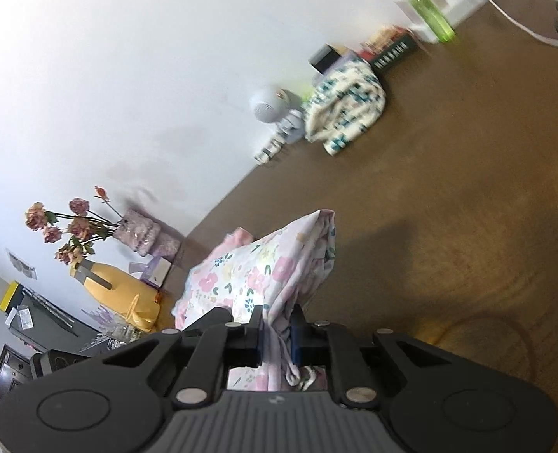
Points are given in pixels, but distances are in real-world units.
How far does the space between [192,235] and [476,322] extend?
909 millimetres

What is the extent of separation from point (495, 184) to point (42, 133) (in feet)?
4.094

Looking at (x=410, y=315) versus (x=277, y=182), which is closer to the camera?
(x=410, y=315)

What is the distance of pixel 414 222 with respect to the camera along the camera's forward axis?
233 millimetres

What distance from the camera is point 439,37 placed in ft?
1.116

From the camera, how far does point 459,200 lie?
20.3 centimetres

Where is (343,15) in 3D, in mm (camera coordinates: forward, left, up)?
(460, -128, 428)

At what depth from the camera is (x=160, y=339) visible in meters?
0.079

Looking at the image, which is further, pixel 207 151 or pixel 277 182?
pixel 207 151

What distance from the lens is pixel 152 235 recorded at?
0.982 m

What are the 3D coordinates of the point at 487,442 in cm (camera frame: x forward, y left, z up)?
(3.2, -3.9, -4.0)

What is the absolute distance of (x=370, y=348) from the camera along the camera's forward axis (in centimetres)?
7.9

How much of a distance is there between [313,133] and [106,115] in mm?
658

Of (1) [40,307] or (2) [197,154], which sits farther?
(1) [40,307]

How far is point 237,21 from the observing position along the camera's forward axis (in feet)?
1.643

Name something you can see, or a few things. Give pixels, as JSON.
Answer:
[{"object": "pink floral cloth", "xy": [255, 273]}]

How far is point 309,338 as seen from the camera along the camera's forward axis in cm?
9.2

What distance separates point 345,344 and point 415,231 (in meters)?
0.179
